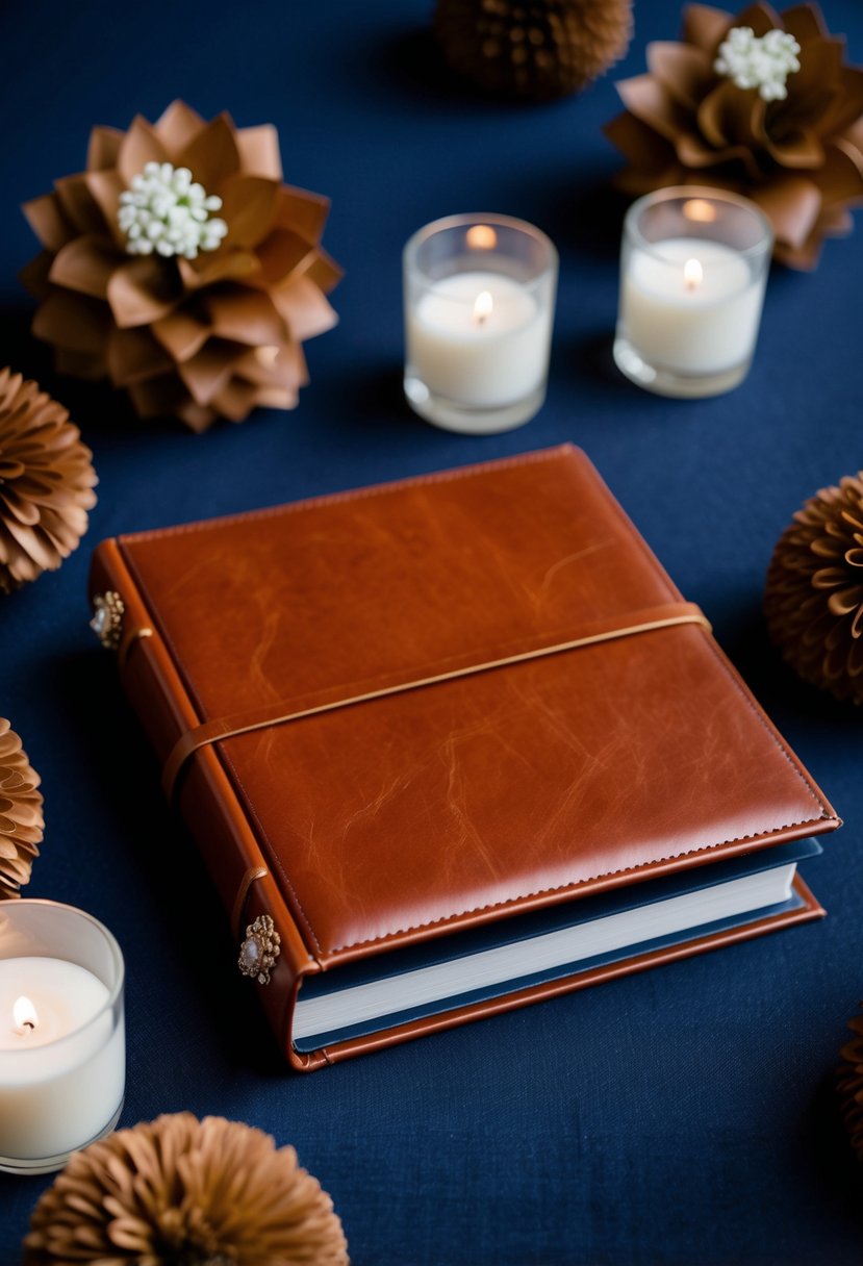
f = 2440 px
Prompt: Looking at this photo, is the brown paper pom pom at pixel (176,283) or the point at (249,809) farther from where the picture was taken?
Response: The brown paper pom pom at pixel (176,283)

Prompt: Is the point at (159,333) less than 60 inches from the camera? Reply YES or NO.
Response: YES

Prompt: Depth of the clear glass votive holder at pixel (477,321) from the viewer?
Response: About 36.1 inches

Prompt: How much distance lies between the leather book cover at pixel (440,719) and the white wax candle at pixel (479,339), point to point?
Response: About 7.3 inches

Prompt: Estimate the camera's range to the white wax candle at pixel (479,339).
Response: About 35.9 inches

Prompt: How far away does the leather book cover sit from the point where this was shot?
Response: About 31.0 inches

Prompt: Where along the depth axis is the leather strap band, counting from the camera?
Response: About 31.3 inches

